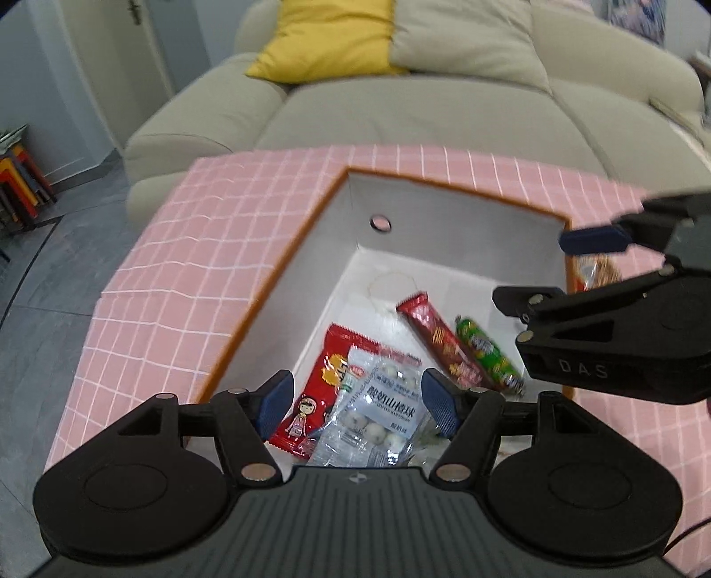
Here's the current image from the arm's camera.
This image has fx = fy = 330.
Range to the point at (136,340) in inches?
13.2 inches.
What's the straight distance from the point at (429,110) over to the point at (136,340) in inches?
24.7 inches.
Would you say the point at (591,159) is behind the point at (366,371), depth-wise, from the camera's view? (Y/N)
Y.
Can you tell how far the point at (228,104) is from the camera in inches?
24.2 inches.
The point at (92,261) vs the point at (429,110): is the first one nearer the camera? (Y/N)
N.
